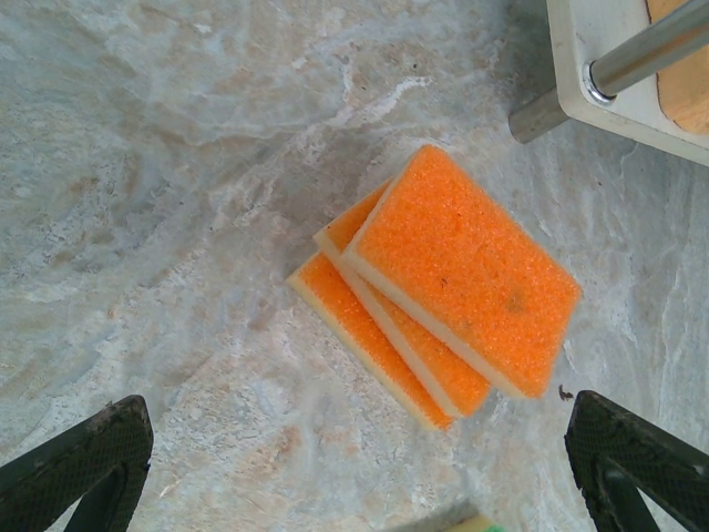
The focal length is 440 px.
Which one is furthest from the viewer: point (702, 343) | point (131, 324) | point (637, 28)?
point (702, 343)

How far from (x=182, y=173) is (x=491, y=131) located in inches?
8.56

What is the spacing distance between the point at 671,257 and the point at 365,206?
0.34 metres

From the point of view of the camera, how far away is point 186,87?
220 millimetres

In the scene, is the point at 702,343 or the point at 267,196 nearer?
the point at 267,196

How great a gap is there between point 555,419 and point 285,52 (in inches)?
11.42

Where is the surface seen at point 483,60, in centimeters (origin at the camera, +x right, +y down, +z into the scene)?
(9.8, -15.7, 32.6)

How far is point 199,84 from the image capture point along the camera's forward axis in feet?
0.73

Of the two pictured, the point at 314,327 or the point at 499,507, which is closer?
the point at 314,327

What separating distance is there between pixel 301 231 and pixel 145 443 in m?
0.15

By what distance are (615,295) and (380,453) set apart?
23.9 cm

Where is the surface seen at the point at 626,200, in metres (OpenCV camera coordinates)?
(0.239, -0.060, 0.376)

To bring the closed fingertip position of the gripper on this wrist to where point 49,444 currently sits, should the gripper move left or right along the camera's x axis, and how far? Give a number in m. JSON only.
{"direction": "left", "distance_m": 0.051}

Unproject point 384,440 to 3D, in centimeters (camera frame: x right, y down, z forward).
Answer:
(1.7, 9.3, 23.3)

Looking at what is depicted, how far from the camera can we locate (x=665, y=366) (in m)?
0.36

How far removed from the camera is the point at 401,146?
0.901 ft

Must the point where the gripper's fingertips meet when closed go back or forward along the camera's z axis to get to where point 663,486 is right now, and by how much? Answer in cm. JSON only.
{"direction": "back", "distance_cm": 2.8}

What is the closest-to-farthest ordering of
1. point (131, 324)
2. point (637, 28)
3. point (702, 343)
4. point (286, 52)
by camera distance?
1. point (131, 324)
2. point (286, 52)
3. point (637, 28)
4. point (702, 343)

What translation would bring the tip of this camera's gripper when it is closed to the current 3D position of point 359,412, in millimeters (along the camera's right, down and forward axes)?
(2, 43, 134)

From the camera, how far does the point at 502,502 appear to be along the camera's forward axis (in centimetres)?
26.0

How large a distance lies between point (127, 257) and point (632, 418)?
0.19 metres

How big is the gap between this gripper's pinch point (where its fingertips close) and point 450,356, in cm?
12.3

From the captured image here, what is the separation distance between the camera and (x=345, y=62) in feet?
0.88

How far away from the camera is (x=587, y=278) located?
0.33 meters

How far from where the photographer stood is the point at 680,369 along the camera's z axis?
0.37 m

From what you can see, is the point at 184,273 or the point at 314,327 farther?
the point at 314,327

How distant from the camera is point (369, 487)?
0.22 meters
